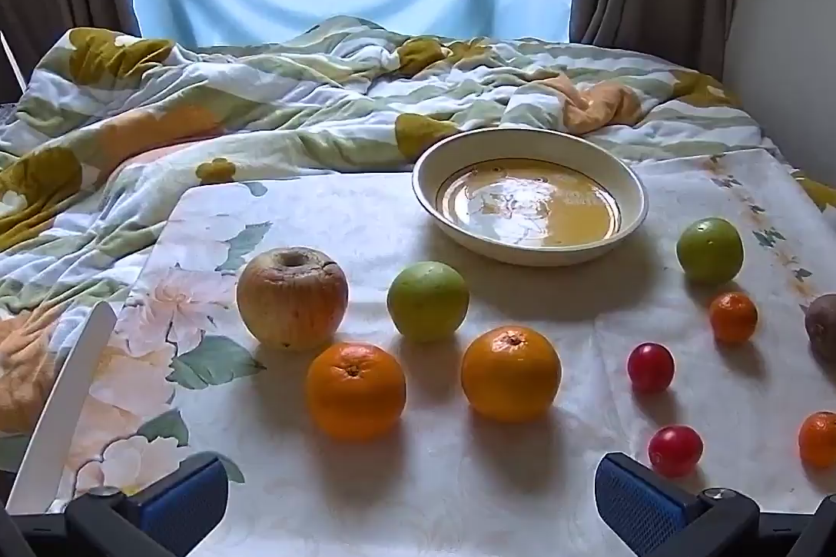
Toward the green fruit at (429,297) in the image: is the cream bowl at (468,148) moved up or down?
Down.

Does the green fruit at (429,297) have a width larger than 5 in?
No.

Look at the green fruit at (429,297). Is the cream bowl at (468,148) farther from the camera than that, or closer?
Farther.

